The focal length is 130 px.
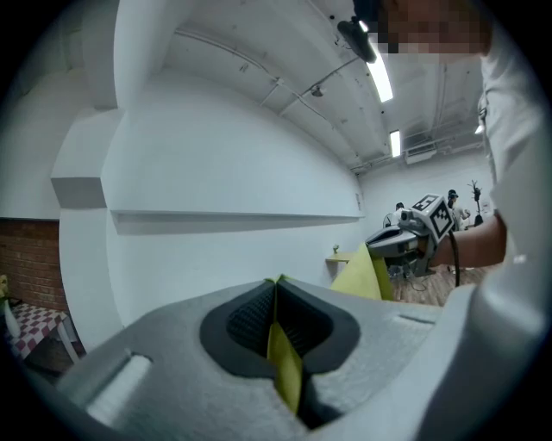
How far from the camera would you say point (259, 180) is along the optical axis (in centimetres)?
127.1

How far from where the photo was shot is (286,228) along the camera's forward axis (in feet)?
5.317

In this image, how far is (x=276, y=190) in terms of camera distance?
140.3cm

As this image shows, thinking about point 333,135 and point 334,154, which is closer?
point 333,135

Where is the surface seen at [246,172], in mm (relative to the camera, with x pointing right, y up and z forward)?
(-273, 438, 1189)

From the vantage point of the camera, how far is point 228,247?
111.8cm

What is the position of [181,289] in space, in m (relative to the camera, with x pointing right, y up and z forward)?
(-0.720, -0.553, 0.806)

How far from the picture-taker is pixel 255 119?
1.388m

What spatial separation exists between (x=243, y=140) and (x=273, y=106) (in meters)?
0.994

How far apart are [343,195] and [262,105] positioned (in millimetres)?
2433

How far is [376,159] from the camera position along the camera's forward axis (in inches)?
126.06

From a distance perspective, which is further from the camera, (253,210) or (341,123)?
(341,123)

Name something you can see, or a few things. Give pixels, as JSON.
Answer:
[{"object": "cloth", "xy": [363, 276]}]

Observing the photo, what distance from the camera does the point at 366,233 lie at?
4012 millimetres

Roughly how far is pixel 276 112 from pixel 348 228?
9.495ft

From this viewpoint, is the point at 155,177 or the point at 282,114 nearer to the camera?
the point at 155,177

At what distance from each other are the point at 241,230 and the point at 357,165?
4093 millimetres

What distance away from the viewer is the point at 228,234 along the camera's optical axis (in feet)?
3.738
